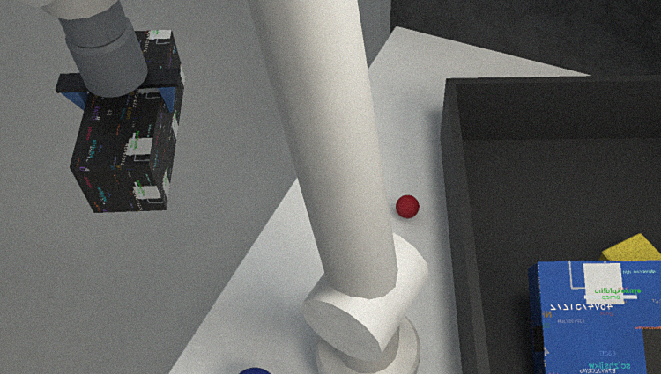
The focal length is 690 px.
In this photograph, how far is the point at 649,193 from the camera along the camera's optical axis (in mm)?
979

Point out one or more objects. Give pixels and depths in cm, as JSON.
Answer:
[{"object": "ball", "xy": [407, 206], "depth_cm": 95.3}, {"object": "box", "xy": [130, 139], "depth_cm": 66.7}]

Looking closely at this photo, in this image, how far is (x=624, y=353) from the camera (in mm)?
735

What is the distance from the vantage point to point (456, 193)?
0.873 meters

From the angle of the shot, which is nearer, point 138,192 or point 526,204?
point 138,192

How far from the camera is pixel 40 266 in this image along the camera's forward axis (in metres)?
1.856

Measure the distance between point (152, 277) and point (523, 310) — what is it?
1.184 m

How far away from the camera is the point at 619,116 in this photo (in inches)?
39.90

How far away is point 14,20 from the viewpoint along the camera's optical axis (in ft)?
8.423

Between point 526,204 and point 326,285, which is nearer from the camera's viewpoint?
point 326,285

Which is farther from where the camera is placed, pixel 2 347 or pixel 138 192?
pixel 2 347

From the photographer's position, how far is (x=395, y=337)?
2.493 ft

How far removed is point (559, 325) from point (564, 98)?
0.380 meters

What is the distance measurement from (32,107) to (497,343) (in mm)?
1894

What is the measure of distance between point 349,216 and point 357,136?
85 mm

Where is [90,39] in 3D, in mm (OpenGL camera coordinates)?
(-212, 131, -614)

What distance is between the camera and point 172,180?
2025mm

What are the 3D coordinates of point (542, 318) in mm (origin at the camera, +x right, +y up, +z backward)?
(233, -144, -750)
